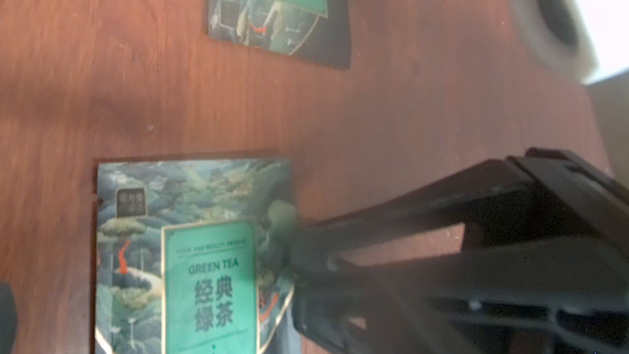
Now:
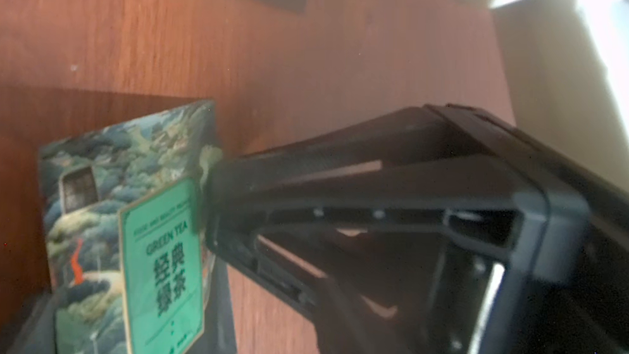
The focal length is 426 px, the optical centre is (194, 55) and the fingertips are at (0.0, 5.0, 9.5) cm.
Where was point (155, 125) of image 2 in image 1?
[214, 170]
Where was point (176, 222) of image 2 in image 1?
[225, 256]
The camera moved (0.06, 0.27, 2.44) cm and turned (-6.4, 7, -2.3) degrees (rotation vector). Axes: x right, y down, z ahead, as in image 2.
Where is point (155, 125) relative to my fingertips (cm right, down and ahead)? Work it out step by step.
Match in image 1: (214, 170)
Lens distortion: small
With the camera's turn undone = (214, 170) rotated by (6.4, -7, 2.3) degrees = (158, 120)
Shift in y = 120 − 125 = -5 px, too small to triangulate
Estimated depth ≈ 12.7 cm
Right of the camera ≈ -1.1 cm
Down from the camera ≈ 1.9 cm
Offset = (right, down, depth) − fingertips = (-1.1, 1.9, 12.7) − (0.0, 5.0, 9.5) = (-1.1, -3.1, 3.2) cm
Between the fingers? no
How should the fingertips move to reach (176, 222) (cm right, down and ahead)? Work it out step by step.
Match in image 1: (225, 256)
Lens distortion: small, but non-square pixels can throw off triangulation
Estimated depth ≈ 12.5 cm
Right of the camera ≈ -0.5 cm
Down from the camera ≈ 4.6 cm
Offset = (right, down, depth) − fingertips = (-0.5, 4.6, 12.5) − (0.0, 5.0, 9.5) = (-0.5, -0.4, 3.0) cm
Between the fingers? no
